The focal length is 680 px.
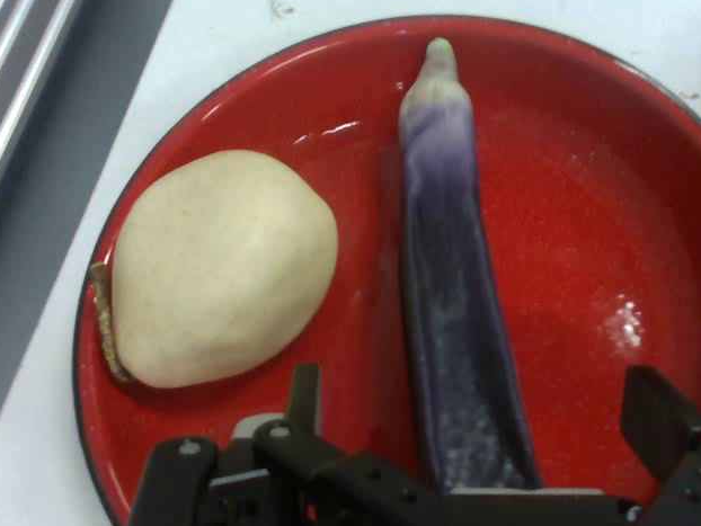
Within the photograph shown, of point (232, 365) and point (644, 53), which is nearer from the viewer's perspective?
point (232, 365)

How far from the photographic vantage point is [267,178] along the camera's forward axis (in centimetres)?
23.1

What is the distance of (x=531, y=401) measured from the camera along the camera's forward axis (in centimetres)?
24.6

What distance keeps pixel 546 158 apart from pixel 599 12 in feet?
0.28

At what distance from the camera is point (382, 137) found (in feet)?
0.98

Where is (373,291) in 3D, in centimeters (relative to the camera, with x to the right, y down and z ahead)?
(0.9, 1.1, 27.4)

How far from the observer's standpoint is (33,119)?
0.34m

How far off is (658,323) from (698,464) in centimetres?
14.2

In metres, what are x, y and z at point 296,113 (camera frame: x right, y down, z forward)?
(-0.023, -0.064, 0.292)

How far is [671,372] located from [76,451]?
22.4 cm

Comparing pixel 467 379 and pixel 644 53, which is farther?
pixel 644 53

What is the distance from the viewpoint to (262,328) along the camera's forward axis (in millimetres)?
230

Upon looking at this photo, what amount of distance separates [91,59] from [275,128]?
12.3 centimetres

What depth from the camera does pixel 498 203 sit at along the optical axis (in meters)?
0.28

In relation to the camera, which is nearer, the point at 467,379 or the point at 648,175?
the point at 467,379

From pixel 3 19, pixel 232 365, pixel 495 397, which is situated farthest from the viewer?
pixel 3 19

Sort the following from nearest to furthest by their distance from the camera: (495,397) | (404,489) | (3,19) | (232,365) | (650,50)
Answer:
(404,489) < (495,397) < (232,365) < (650,50) < (3,19)

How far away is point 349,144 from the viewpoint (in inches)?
11.74

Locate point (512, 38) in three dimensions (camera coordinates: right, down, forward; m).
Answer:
(0.063, -0.088, 0.268)

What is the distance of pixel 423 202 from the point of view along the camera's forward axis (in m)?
0.25

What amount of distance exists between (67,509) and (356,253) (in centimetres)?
14.8

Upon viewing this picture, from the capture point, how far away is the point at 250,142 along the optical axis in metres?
0.29

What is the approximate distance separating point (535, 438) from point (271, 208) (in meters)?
0.12
